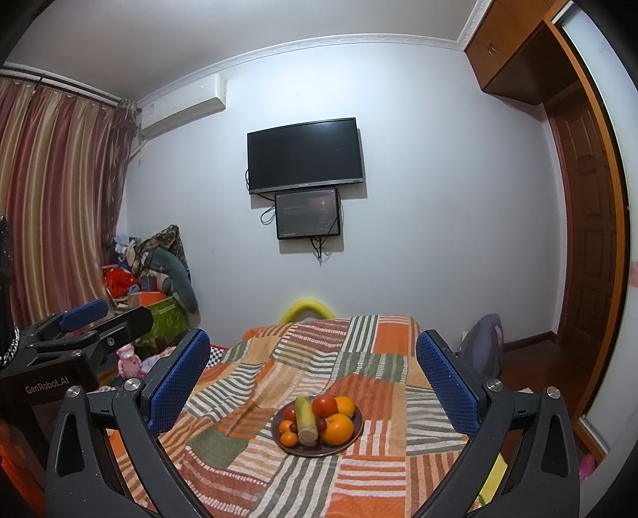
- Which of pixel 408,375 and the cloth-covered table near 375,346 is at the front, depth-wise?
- pixel 408,375
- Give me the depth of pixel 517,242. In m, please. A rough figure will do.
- about 1.29 m
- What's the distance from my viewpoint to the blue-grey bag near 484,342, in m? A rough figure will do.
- about 1.18 m
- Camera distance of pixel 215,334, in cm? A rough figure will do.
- about 175 cm
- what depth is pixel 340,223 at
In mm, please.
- about 1483 mm
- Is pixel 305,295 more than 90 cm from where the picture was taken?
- yep
